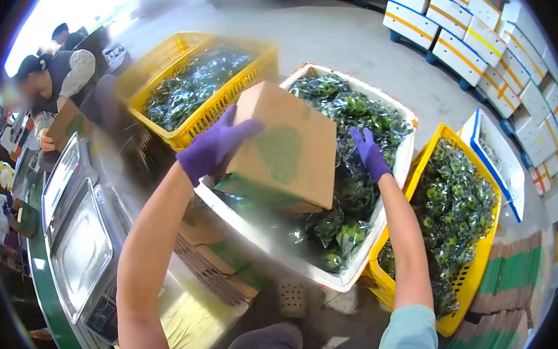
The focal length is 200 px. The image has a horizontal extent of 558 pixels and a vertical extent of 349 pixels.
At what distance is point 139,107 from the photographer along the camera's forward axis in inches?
25.89

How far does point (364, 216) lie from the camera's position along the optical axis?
0.45 metres

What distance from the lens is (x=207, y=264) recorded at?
412 mm

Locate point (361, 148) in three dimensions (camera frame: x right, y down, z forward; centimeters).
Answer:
(19.2, -6.2, 42.3)

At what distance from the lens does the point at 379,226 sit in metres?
0.37

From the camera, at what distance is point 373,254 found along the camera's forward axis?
13.63 inches

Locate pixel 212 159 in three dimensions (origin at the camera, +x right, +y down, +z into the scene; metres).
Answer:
(-0.094, -0.021, 0.264)

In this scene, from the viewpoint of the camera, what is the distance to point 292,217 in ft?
1.39

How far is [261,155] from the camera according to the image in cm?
28.5

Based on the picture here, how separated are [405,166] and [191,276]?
1.946 feet

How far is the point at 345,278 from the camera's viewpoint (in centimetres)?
33.0

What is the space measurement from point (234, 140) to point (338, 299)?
0.64 metres

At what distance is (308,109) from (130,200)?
1.797ft

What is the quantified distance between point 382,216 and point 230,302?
39.6cm

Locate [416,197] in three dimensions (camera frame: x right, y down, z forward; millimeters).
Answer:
(449, 71, 516)

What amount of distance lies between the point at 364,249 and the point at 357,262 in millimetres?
29

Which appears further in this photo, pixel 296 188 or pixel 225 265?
pixel 225 265

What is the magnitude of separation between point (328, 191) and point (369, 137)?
238 mm

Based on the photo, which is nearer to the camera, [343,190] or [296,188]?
[296,188]

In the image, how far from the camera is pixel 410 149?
0.45 metres
